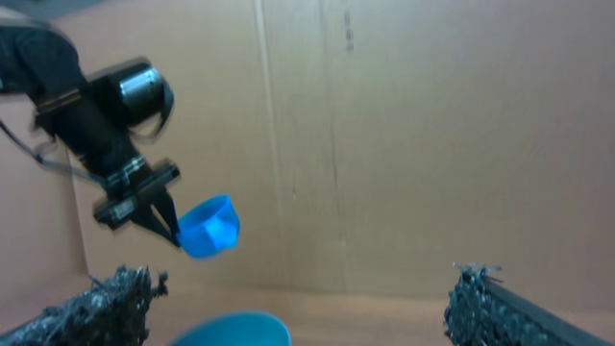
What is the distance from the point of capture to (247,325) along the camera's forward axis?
0.46m

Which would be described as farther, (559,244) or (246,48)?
(246,48)

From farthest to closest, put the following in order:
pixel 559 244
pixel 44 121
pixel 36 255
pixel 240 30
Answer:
pixel 36 255
pixel 240 30
pixel 559 244
pixel 44 121

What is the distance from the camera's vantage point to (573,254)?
20.80 inches

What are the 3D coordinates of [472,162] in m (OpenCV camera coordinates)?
(0.304, -0.016, 0.563)

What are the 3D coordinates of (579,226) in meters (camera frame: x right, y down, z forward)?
(0.463, 0.092, 0.520)

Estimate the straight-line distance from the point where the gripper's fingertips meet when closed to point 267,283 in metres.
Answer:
0.70

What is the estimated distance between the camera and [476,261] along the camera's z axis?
583 millimetres

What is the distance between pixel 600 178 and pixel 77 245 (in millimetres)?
1324

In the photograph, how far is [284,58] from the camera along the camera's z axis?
658 millimetres

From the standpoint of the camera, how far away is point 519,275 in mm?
561

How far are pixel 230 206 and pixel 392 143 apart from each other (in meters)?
0.34

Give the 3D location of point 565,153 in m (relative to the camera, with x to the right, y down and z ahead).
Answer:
(0.433, -0.030, 0.512)

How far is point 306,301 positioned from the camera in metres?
0.68

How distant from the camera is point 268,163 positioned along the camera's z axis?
702 mm

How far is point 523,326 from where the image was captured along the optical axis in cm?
6.7

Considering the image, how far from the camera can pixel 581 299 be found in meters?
0.53

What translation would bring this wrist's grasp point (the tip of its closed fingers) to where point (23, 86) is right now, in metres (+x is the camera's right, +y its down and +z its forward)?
(-0.257, -0.113, 0.188)

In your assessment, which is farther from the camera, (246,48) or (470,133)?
(246,48)

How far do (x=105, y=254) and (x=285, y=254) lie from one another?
1.941 feet

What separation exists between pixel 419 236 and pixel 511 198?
0.574 ft

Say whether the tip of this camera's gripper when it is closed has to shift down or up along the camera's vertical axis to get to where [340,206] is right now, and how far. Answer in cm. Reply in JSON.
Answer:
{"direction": "down", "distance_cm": 3.8}

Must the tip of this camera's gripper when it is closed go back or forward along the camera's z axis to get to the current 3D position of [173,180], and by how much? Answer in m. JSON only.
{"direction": "forward", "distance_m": 0.277}

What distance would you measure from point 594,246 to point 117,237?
109.5cm

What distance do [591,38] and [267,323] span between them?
65.7 cm

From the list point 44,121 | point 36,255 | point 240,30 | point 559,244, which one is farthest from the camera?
point 36,255

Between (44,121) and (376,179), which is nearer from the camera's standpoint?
(44,121)
